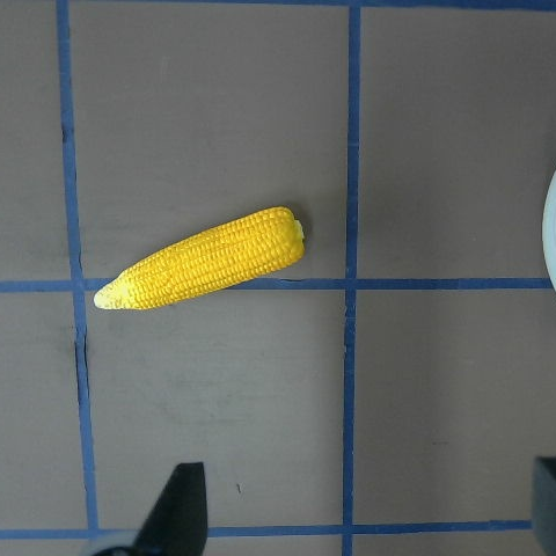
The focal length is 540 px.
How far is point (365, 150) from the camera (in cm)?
46.0
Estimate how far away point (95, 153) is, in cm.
45.2
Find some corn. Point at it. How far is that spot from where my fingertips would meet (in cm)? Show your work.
Where the fingertips would meet: at (364, 472), depth ≈ 16.0 cm
Corn: at (258, 243), depth ≈ 42.2 cm
Ahead = object depth - fingertip depth = 42.2 - 16.0 = 26.2 cm
Right of the fingertips ≈ -6.4 cm
Down from the fingertips ≈ -8.5 cm
Straight-line distance = √(ahead² + right² + down²) = √(26.2² + (-6.4)² + (-8.5)²) = 28.3 cm
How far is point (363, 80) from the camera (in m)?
0.451
